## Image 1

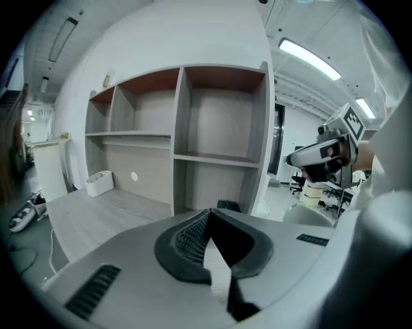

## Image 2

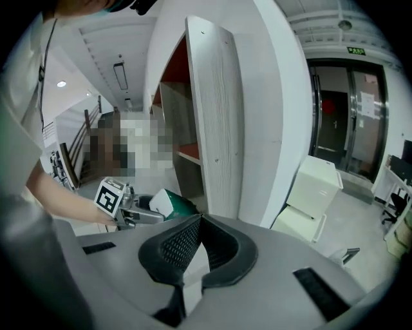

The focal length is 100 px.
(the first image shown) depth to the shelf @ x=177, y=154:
28.6 cm
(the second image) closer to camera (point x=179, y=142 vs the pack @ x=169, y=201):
the pack @ x=169, y=201
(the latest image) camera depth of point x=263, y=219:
26.4 cm
